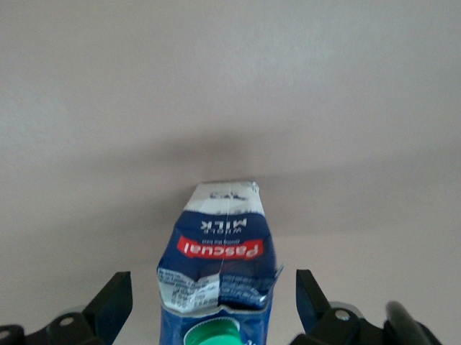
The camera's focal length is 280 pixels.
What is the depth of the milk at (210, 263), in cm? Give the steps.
Physical size: about 6.7 cm
Endpoints: (158, 263), (276, 263)
Apparent size = 276 - 158 = 118 px
Depth = focal length * physical size / apparent size = 280 * 6.7 / 118 = 15.9 cm
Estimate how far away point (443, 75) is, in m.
0.295
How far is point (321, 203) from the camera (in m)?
0.337
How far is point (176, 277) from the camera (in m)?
0.146
